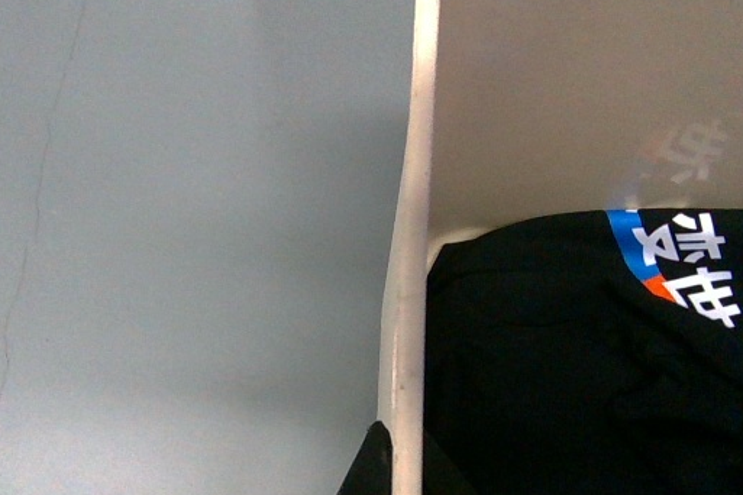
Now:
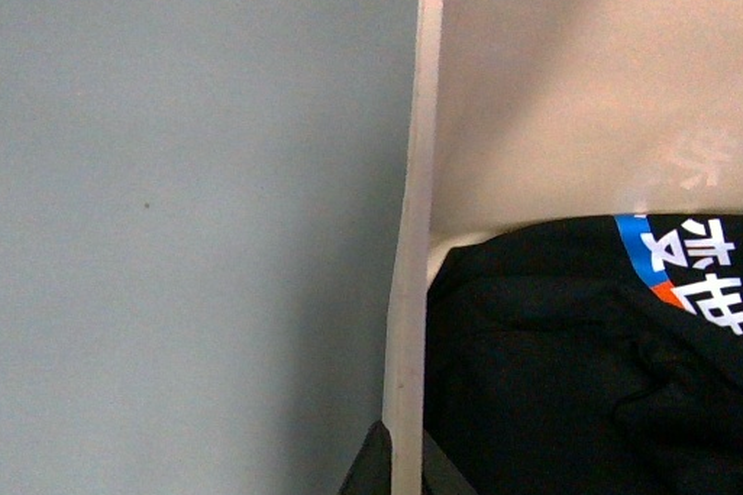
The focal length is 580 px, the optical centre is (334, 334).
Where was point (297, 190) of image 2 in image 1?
[285, 112]
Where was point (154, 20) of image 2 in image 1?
out of view
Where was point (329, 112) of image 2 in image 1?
[320, 22]
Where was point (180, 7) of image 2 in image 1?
out of view
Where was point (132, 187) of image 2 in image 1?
[96, 110]
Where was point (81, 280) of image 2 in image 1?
[40, 217]
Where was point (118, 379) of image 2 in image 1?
[85, 329]
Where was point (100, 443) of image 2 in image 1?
[67, 401]
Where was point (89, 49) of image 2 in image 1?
out of view
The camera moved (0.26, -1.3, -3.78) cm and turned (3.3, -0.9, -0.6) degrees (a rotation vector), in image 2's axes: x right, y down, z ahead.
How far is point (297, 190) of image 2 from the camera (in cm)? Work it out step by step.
Match in image 1: (285, 112)
Lens distortion: small
Without the rotation = (285, 112) rotated by (-3.3, 0.9, 0.6) degrees = (297, 149)
Shift in y = 149 - 190 = -41 px
Pixels from centre = 149 - 334 = -185 px
Depth = (focal length * move down - pixels from centre * move ahead) / shift = (580 * (-1.3) - (-185) * (-3.78)) / (-41) = (-754 - 699.3) / (-41) = -1453.3 / (-41) = 35.4 cm
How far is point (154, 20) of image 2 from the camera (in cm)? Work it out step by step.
Match in image 1: out of view, so can't triangulate
Estimated depth: about 37.6 cm
